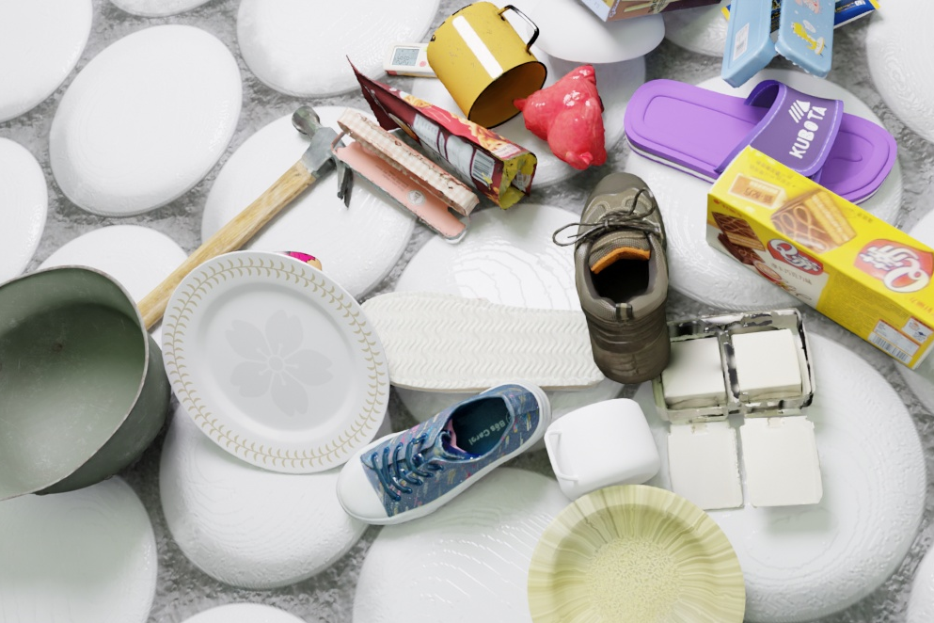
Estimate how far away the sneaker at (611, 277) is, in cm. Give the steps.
Opposite edges: (596, 185), (659, 375)
True size across the view ≈ 18.6 cm
Size in pixels = √((659 - 596)² + (375 - 185)²) = 200 px
Focal length ≈ 860 px
Depth = focal length × true size / size in pixels = 860 × 18.6 / 200 = 80.0 cm
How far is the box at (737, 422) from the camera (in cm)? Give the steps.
Opposite edges: (737, 314), (737, 508)
True size across the view ≈ 17.9 cm
Size in pixels = 508 - 314 = 194 px
Depth = focal length × true size / size in pixels = 860 × 17.9 / 194 = 79.4 cm
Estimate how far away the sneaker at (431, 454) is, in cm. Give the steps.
Opposite edges: (341, 505), (550, 411)
True size across the view ≈ 21.6 cm
Size in pixels = √((550 - 341)² + (505 - 411)²) = 229 px
Depth = focal length × true size / size in pixels = 860 × 21.6 / 229 = 81.1 cm
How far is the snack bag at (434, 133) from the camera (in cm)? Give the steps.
Opposite edges: (348, 64), (536, 162)
True size across the view ≈ 22.3 cm
Size in pixels = √((536 - 348)² + (162 - 64)²) = 212 px
Depth = focal length × true size / size in pixels = 860 × 22.3 / 212 = 90.5 cm
